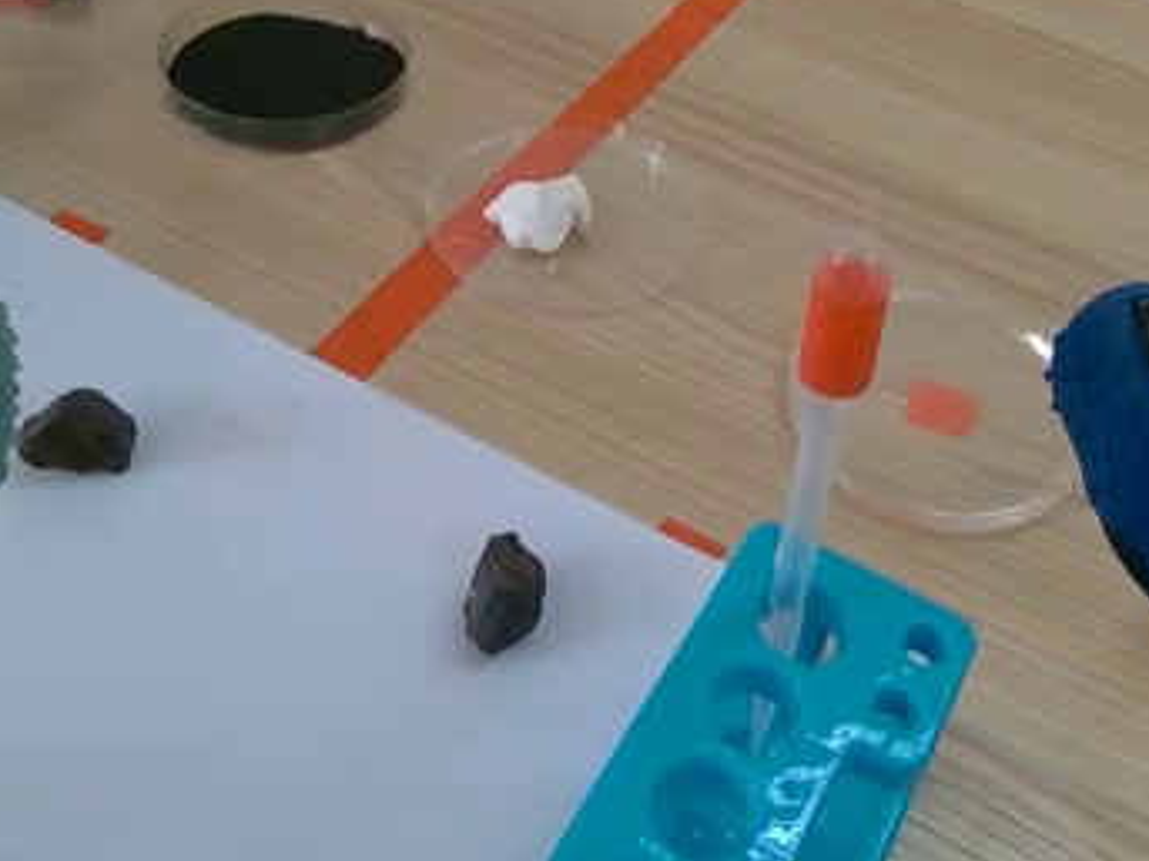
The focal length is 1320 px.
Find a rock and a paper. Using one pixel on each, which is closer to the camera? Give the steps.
Rock: pixel (500, 611), depth: about 31.9 cm
Paper: pixel (182, 812), depth: about 28.9 cm
Depths: 28.9 < 31.9
Answer: paper
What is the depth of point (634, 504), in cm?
36.4
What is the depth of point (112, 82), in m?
0.470
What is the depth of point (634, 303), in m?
0.421
